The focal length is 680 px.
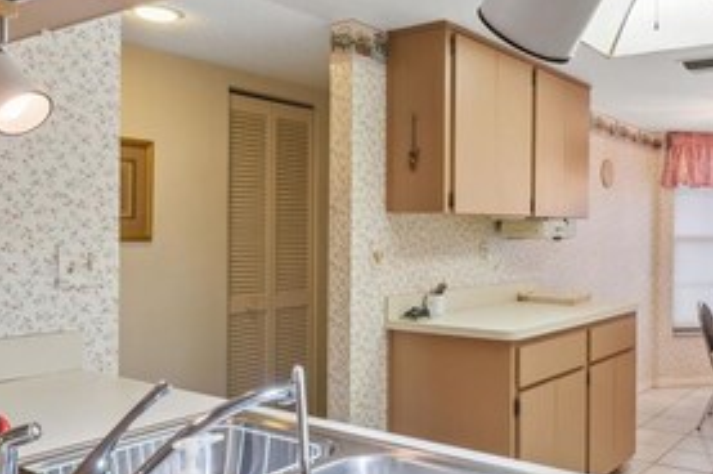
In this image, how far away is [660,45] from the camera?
3045mm

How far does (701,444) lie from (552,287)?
55.2 inches

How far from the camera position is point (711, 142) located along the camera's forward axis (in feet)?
17.8

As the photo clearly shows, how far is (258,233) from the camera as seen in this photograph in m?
4.18

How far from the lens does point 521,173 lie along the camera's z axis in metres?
3.44

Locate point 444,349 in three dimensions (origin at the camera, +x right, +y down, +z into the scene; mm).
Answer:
(412, 502, 3041)

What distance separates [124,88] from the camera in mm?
3606

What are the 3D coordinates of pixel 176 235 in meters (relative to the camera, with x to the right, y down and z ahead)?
(-0.86, -0.01, 3.81)

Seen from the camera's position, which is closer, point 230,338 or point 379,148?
point 379,148

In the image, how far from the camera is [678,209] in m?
5.65

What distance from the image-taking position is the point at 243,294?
4.10 metres

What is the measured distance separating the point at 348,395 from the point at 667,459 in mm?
2142

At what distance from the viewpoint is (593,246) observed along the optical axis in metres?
4.97

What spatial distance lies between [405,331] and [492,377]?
498 millimetres

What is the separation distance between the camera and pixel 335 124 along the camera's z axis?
10.2ft

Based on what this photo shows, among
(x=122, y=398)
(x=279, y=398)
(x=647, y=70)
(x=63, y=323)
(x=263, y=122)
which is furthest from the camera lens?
(x=263, y=122)

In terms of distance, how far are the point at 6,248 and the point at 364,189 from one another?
1414 millimetres

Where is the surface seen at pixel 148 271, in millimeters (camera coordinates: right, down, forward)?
(-964, 172, 3689)

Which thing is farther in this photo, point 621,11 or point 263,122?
point 263,122

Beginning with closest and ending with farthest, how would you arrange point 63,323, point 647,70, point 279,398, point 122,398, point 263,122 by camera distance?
1. point 279,398
2. point 122,398
3. point 63,323
4. point 647,70
5. point 263,122

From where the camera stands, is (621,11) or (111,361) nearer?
(111,361)

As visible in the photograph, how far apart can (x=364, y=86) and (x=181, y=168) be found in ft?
3.90

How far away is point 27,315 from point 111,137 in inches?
22.2
